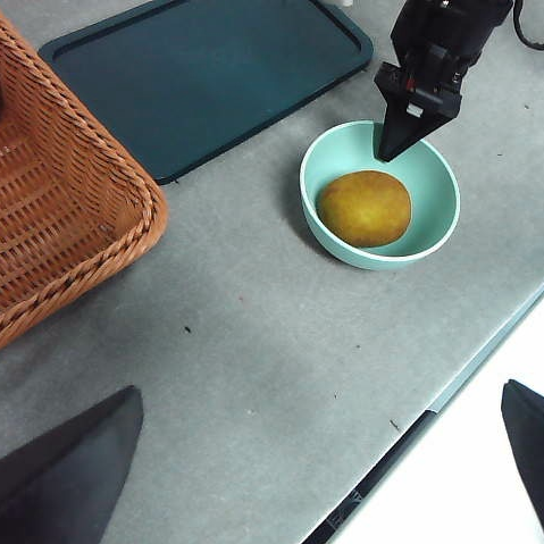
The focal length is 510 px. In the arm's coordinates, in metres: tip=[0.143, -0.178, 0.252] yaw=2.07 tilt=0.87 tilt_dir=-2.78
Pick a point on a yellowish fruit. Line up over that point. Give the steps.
Yellowish fruit: pixel (363, 208)
Spot straight below the gripper: (269, 494)
Gap right in the image ≈ 0.056 m
Gap up in the image ≈ 0.186 m
Image right, in the arm's axes = (cos(yaw), sin(yaw)) = (cos(2.07), sin(2.07)) = (-0.479, 0.878)
Image up, in the arm's axes = (-sin(yaw), cos(yaw)) = (-0.878, -0.479)
Move = gap right · image right + gap up · image up = 0.056 · (-0.479, 0.878) + 0.186 · (-0.878, -0.479) = (-0.190, -0.040) m
Target = tip + move = (0.143, -0.178) + (-0.190, -0.040) = (-0.047, -0.218) m
Distance to move = √((-0.190)² + (-0.040)²) = 0.194 m
Lined up already (within 0.02 m)? 0.194 ≥ 0.02, so no
